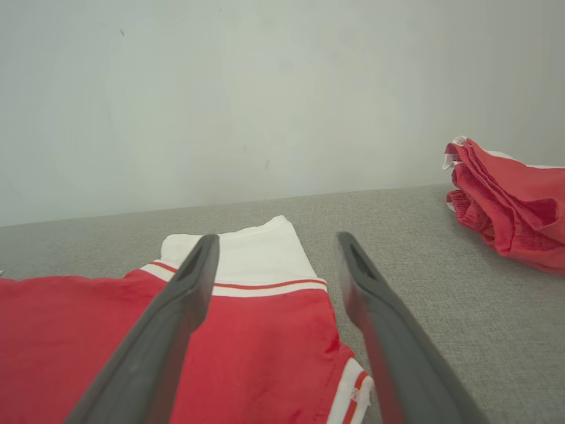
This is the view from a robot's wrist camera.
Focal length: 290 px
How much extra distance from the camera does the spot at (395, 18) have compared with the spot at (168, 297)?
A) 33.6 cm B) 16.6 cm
A)
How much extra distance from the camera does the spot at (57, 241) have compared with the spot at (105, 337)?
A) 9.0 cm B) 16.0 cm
B)
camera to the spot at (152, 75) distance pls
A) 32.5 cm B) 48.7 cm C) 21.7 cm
B)
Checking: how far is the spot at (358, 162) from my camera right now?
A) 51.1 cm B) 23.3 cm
A)
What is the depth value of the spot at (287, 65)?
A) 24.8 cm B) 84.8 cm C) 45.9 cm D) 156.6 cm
C)
